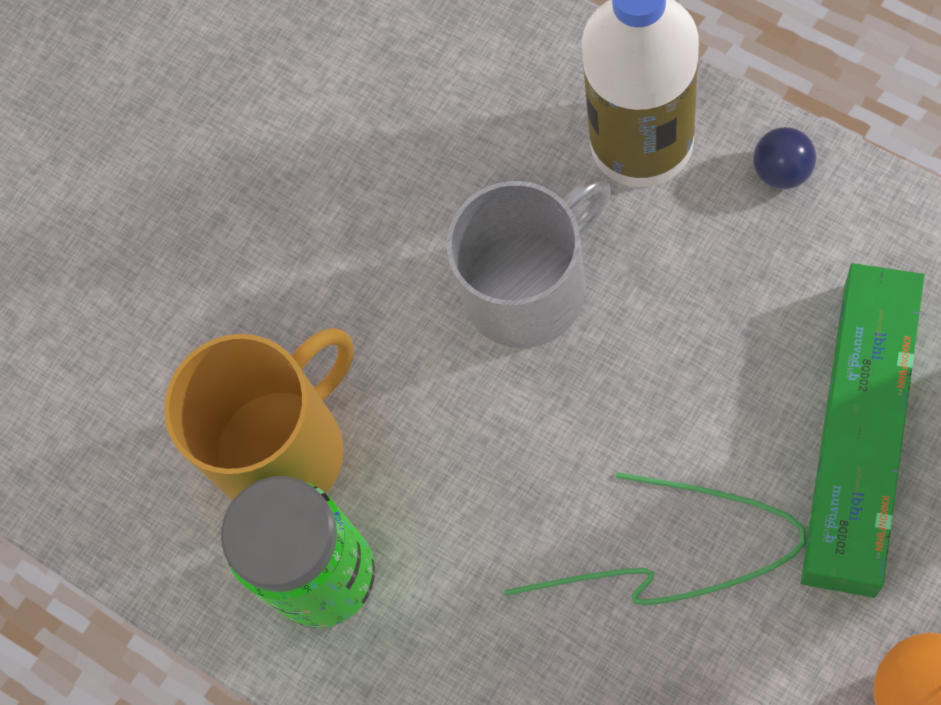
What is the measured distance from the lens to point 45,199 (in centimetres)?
110.9

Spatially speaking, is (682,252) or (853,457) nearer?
(853,457)

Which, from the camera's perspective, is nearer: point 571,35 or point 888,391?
point 888,391

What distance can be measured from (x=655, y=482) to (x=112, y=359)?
364 mm

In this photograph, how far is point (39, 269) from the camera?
1.093m

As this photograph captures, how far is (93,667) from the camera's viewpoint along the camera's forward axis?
72.82 inches

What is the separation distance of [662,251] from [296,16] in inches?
12.20

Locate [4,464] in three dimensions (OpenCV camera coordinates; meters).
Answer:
(-0.302, 0.072, 1.052)

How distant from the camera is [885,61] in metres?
1.979

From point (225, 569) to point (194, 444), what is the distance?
0.292 feet

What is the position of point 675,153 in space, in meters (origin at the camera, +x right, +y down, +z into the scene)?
(0.130, -0.126, 1.032)

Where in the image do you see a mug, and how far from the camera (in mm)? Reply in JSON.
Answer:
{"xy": [257, 411], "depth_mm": 1040}

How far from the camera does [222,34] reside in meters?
1.135

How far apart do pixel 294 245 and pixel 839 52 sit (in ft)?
3.657

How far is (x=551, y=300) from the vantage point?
97.4 centimetres

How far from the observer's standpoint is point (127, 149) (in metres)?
1.115

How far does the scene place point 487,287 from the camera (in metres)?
1.050

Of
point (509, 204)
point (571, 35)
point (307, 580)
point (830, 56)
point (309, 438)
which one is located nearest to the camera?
point (307, 580)
